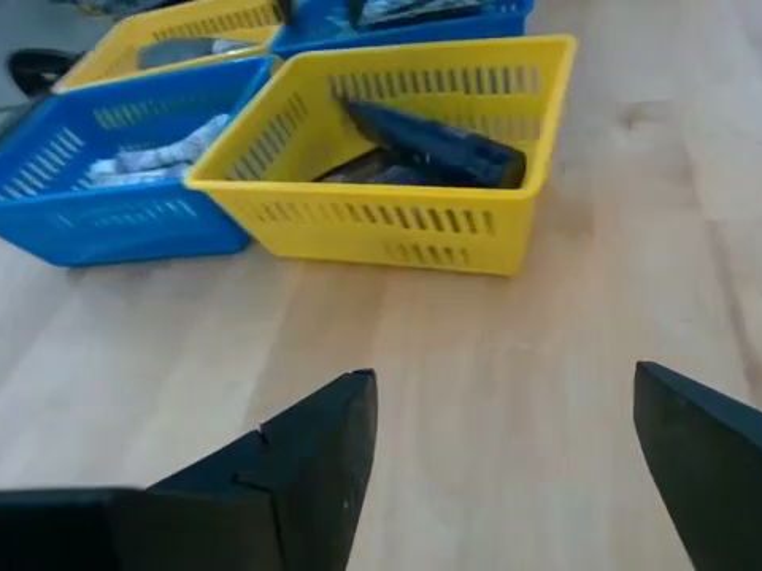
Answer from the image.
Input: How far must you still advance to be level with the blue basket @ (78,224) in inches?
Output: Roughly 6.0 inches ahead of the tips.
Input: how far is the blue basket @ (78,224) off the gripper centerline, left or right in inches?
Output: I'd say 7.8 inches left.
